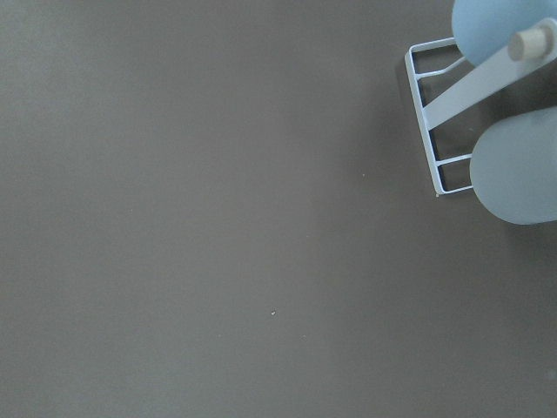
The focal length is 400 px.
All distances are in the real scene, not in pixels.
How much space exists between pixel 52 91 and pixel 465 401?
45.8cm

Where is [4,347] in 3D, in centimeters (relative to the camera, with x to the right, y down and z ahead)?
(-24.4, 12.2, 35.9)

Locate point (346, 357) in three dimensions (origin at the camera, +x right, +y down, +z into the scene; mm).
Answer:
(60, 128, 355)

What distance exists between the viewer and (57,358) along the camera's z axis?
1.175 feet

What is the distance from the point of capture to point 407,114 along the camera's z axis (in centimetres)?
35.9

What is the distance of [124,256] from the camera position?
1.179ft

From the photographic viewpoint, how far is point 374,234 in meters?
0.357

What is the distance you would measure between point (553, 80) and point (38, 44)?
1.515 feet

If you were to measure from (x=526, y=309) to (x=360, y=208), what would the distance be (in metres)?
0.171

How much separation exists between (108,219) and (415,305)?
0.282m

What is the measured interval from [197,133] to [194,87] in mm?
41

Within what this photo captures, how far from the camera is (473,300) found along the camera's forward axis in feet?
1.165

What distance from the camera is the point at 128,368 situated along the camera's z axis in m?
0.357

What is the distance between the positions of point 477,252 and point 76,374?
0.370 metres

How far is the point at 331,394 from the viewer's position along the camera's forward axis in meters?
0.355

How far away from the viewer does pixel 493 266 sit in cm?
35.6

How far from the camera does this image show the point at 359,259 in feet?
1.171

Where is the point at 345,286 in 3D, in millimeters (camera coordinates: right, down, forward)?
(58, 66, 357)
